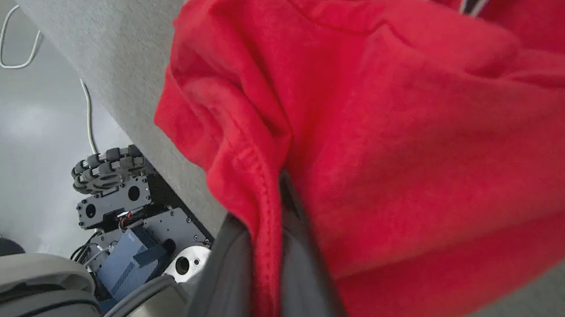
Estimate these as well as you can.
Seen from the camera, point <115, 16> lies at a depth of 21.4 cm.
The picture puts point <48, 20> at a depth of 25.8 cm.
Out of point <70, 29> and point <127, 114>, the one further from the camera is point <70, 29>.
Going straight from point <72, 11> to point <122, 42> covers 8.0 cm.
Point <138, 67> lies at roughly 21.1 cm from the camera.
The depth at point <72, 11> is 23.8 cm.
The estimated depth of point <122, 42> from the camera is 21.5 cm.
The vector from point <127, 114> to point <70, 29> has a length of 12.2 cm.
